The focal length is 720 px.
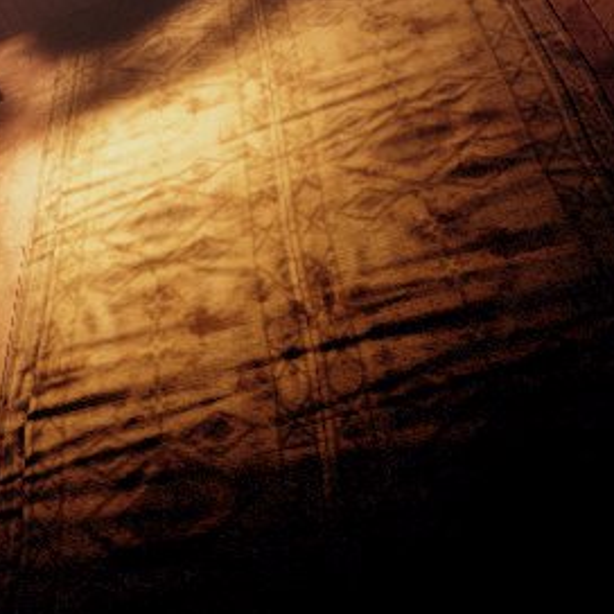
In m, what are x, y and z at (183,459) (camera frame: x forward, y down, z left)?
(3.38, 0.74, 0.59)

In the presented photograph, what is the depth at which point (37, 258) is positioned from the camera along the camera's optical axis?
4.65 meters

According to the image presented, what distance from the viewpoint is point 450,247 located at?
152 inches

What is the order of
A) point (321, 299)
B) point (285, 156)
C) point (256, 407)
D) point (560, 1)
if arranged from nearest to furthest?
1. point (256, 407)
2. point (321, 299)
3. point (285, 156)
4. point (560, 1)

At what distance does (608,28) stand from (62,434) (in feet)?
12.5

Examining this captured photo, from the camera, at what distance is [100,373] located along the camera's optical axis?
3.85 meters

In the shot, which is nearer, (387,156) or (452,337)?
(452,337)

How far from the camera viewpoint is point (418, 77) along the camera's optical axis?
15.7ft

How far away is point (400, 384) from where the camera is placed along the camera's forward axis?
11.1 feet

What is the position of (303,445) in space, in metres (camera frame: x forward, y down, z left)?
(3.28, 0.64, 0.02)

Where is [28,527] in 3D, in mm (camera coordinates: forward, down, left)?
(3323, 1095, 1381)

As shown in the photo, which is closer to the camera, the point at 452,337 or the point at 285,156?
the point at 452,337

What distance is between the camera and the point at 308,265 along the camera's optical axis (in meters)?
4.01

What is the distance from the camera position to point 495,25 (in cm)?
490

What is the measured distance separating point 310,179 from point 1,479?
2.47 m

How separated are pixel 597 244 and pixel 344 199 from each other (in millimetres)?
1303

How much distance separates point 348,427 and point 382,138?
6.38 feet

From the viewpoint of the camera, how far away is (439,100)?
4592 millimetres

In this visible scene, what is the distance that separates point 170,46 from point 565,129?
3.16 m

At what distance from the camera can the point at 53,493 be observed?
341 centimetres

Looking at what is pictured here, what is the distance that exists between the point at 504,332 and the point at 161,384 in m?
1.67

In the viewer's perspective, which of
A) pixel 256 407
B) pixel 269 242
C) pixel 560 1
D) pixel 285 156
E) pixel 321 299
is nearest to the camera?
pixel 256 407

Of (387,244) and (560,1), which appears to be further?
(560,1)
